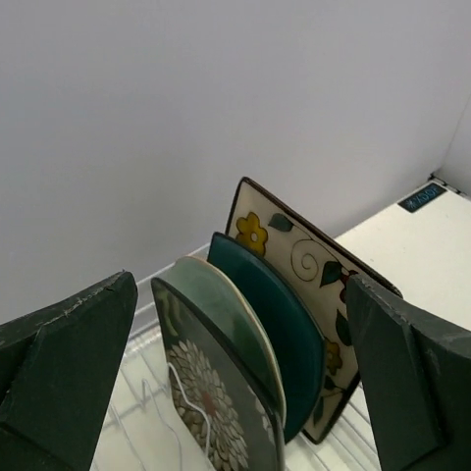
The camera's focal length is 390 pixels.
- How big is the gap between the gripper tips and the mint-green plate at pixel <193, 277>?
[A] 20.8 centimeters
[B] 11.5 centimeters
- A
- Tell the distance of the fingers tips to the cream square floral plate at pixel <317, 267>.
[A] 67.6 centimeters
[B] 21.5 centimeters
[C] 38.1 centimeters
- B
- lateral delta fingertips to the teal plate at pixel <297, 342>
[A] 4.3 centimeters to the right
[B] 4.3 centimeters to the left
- A
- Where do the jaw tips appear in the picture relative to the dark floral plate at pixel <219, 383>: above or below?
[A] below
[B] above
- B
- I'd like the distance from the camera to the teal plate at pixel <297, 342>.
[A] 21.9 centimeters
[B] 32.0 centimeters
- B
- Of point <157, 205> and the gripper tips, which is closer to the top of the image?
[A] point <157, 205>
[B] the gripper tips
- A
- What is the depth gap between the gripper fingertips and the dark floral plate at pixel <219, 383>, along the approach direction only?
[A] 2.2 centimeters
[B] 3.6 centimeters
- A
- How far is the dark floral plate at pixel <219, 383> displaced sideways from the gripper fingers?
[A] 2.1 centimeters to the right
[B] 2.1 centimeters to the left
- B
